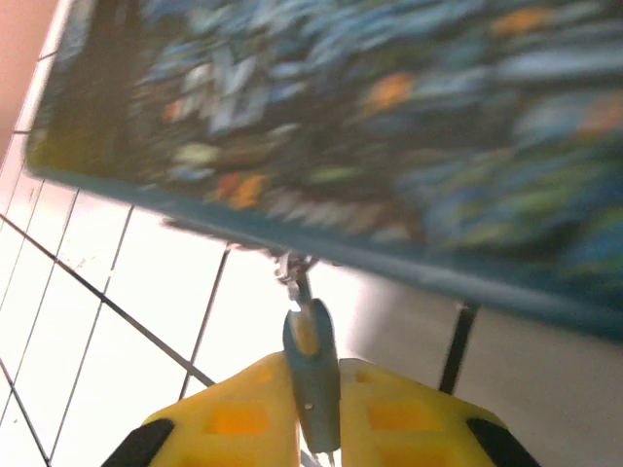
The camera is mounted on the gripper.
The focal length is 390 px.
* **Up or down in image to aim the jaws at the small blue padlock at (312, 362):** up
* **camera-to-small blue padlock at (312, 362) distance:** 8 cm
